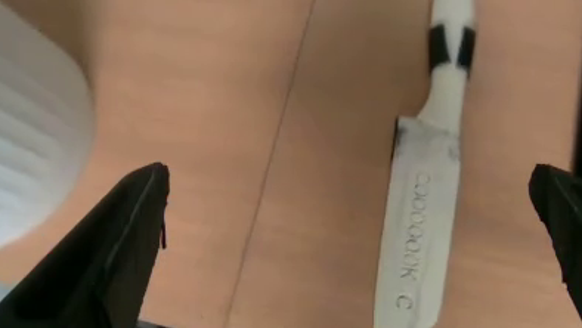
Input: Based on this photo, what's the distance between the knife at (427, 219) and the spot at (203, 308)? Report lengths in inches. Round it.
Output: 6 inches
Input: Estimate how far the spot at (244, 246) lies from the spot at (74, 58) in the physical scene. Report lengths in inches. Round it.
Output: 8 inches
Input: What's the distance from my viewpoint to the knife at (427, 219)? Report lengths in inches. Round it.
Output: 12 inches
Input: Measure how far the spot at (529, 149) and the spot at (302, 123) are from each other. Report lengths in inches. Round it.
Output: 6 inches
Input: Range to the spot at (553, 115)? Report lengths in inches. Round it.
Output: 13 inches
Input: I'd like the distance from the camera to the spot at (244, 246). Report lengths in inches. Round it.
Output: 13 inches
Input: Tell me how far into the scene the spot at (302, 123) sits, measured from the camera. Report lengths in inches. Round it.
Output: 14 inches
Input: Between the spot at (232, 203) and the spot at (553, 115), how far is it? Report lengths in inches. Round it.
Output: 9 inches
